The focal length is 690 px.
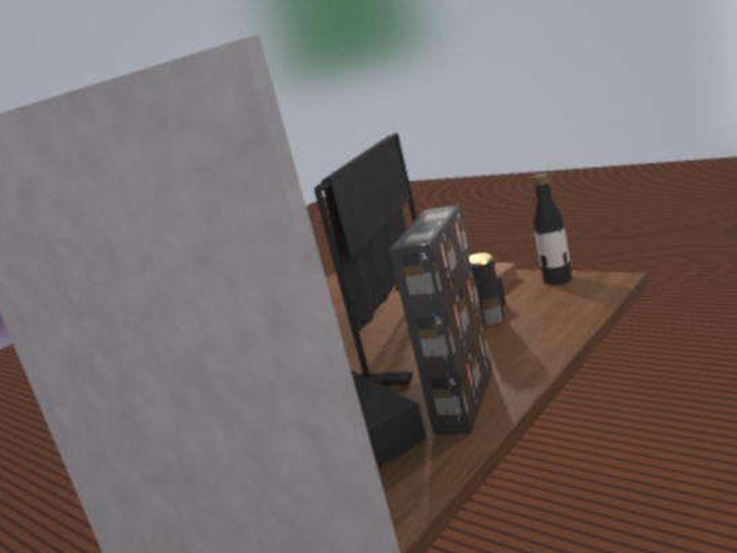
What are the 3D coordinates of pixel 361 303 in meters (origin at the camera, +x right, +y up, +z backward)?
(-0.012, -0.049, -1.270)

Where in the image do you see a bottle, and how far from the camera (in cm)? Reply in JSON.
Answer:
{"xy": [550, 234], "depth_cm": 140.7}

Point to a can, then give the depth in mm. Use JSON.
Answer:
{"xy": [487, 289], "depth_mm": 1303}

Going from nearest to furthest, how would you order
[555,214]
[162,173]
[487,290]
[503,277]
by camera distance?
[162,173], [487,290], [555,214], [503,277]

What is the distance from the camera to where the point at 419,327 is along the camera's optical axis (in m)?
0.968

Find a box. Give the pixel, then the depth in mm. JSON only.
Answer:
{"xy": [443, 318], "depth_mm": 949}

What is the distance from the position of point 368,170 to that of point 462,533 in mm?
1230

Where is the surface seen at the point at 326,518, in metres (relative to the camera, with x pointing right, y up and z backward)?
(-0.050, -0.285, -0.821)

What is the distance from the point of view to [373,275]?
52.92 inches

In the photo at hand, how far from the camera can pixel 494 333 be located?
4.267ft

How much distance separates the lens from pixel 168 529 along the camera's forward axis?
114.3cm

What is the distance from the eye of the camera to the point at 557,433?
7.833 feet

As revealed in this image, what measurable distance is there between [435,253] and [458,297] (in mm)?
112

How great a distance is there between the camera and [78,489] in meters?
1.356

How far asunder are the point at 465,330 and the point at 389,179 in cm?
47.5

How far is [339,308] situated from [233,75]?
1031 mm

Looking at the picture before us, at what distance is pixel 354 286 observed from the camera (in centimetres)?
125.3

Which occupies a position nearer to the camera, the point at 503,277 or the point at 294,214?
the point at 294,214

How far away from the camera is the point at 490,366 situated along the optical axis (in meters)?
1.152

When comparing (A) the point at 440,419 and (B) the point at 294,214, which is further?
(A) the point at 440,419
